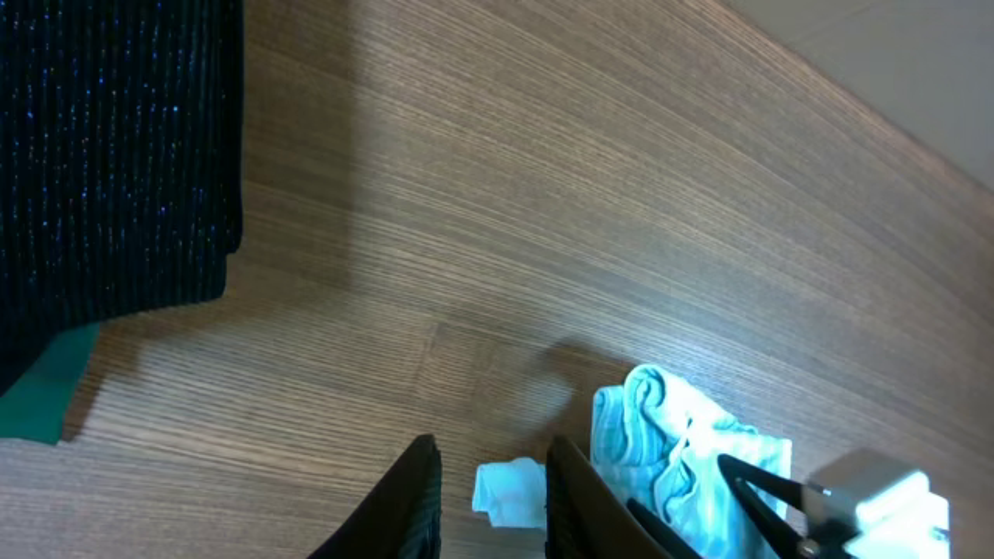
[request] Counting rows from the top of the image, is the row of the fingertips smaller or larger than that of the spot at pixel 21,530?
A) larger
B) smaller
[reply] B) smaller
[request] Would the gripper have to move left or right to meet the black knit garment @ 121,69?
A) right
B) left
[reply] B) left
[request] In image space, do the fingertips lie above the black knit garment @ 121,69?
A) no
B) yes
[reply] A) no
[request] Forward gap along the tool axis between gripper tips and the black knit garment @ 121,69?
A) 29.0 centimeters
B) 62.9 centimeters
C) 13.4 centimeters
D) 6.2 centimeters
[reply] D) 6.2 centimeters
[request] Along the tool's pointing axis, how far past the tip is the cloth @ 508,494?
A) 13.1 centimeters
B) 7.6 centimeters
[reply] A) 13.1 centimeters
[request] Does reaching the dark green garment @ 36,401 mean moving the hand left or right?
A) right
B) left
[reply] B) left
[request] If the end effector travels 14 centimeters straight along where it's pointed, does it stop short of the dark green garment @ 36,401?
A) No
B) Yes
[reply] A) No
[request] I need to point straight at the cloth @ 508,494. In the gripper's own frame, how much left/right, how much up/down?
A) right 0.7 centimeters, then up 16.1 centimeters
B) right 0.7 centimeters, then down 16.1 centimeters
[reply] B) right 0.7 centimeters, then down 16.1 centimeters
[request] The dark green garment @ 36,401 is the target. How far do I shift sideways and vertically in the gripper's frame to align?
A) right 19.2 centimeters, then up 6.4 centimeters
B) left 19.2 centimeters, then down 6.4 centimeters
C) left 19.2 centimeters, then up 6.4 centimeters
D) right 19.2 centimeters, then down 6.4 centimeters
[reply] B) left 19.2 centimeters, then down 6.4 centimeters
